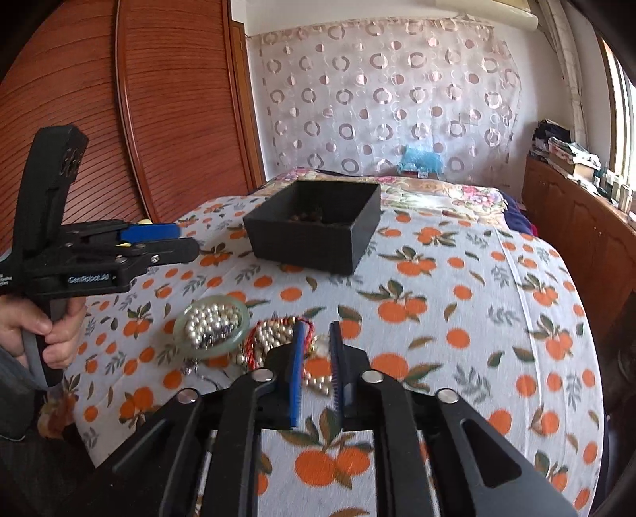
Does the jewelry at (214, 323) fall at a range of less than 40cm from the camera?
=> yes
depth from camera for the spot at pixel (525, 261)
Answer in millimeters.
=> It's roughly 226mm from the lens.
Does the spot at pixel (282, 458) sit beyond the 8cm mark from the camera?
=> yes
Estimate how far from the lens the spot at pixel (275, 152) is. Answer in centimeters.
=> The depth is 219.3cm.
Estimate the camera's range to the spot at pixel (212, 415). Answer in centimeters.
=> Maybe 6.3cm.
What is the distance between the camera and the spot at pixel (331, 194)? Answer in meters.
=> The depth is 0.330m.
